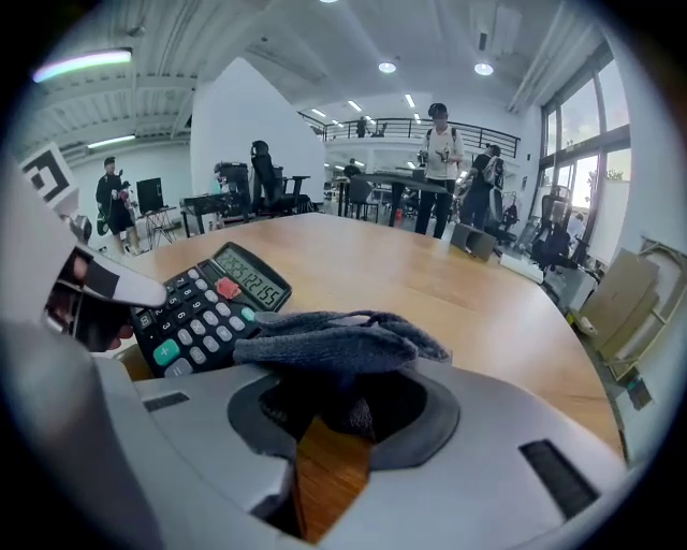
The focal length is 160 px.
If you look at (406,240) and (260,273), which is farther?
(406,240)

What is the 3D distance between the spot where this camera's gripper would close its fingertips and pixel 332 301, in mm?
108

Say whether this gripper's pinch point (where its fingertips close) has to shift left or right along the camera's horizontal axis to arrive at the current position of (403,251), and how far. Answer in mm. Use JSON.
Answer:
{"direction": "right", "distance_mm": 163}

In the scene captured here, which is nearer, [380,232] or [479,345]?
[479,345]

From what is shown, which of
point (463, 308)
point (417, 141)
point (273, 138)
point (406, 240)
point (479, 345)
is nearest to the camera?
point (479, 345)

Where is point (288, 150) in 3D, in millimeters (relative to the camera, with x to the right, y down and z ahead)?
(-1318, -2802, 3173)

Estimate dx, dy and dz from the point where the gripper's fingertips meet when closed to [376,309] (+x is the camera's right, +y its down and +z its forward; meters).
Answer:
(0.048, -0.002, 0.098)

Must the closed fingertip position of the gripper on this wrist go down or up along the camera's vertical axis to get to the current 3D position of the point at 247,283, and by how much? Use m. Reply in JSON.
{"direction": "up", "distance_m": 0.040}

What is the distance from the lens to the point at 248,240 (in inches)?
15.71

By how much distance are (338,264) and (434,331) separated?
0.202 m

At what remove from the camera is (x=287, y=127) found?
2.901 meters

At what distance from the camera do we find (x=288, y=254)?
0.338 m

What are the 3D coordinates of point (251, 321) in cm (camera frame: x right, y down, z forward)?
(-8.3, 4.6, 13.0)

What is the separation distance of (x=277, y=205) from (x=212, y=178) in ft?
4.942

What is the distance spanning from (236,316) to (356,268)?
0.221 metres

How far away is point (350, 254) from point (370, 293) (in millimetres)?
153

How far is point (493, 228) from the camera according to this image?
1915mm

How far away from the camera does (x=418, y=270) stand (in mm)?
323

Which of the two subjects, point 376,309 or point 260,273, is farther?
point 376,309

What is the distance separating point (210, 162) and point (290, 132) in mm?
2133

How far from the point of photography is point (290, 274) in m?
0.266

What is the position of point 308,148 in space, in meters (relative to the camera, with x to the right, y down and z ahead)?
(-0.983, -3.334, 3.767)

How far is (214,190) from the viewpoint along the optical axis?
1.120m

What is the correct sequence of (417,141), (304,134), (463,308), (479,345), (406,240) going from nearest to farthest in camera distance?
(479,345)
(463,308)
(406,240)
(304,134)
(417,141)

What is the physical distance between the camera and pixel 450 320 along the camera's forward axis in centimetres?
19.2

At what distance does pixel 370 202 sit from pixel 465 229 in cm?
211.5

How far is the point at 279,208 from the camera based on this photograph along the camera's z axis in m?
1.865
